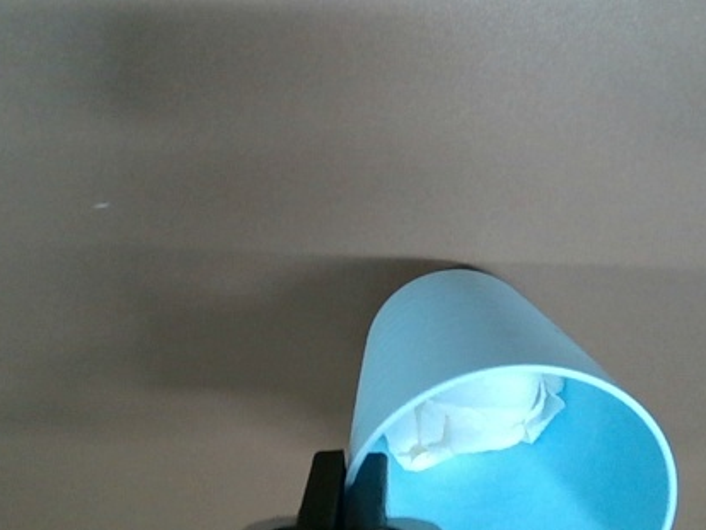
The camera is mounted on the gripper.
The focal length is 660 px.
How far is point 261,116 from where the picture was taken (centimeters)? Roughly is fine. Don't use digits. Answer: twenty centimetres
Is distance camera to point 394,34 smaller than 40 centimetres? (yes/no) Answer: yes
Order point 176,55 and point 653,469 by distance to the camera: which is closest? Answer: point 653,469
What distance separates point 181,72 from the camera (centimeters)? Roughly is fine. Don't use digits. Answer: nineteen centimetres
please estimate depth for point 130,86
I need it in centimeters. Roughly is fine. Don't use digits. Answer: twenty centimetres
